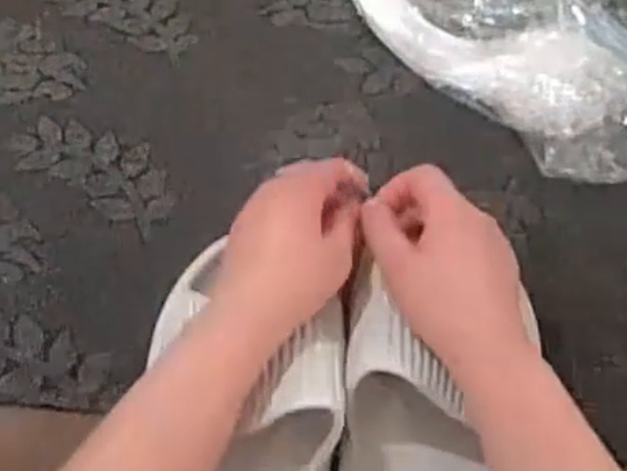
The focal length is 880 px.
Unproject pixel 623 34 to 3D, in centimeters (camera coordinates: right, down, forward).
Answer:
(24.8, -16.6, 74.9)

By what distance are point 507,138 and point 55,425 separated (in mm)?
388

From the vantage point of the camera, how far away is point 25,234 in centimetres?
59.9

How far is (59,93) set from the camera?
2.215 ft

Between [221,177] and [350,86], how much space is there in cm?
13.4

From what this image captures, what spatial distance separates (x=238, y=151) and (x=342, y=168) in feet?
0.423

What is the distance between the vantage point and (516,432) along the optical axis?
47.2 centimetres

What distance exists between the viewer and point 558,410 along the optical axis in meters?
0.470

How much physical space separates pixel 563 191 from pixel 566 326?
0.107 m

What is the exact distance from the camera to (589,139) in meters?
0.664

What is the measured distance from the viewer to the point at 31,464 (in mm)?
525

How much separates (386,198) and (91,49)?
0.297m

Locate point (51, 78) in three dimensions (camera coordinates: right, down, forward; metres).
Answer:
(-0.214, -0.128, 0.682)

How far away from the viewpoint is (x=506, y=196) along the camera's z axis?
0.662 meters

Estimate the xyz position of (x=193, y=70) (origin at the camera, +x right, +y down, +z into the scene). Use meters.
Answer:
(-0.099, -0.136, 0.702)

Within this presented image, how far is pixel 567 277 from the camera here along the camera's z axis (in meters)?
0.635

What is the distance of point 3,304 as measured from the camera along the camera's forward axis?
565 mm

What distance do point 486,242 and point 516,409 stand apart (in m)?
0.101

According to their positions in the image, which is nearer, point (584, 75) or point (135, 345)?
point (135, 345)

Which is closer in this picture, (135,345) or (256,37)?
(135,345)
